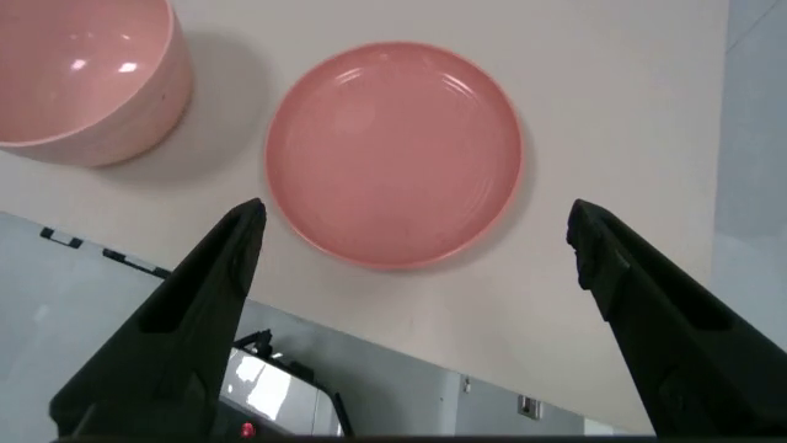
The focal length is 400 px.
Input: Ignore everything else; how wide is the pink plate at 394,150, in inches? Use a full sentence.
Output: The real width of the pink plate at 394,150 is roughly 6.7 inches.
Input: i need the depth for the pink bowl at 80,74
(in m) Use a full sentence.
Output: In this image, the depth of the pink bowl at 80,74 is roughly 0.313 meters.
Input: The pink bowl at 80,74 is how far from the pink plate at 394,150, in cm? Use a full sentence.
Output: Measured point to point, the pink plate at 394,150 and the pink bowl at 80,74 are 25.4 centimeters apart.
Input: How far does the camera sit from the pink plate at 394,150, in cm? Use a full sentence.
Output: Along the camera's viewing axis, the pink plate at 394,150 is 29.1 centimeters out.
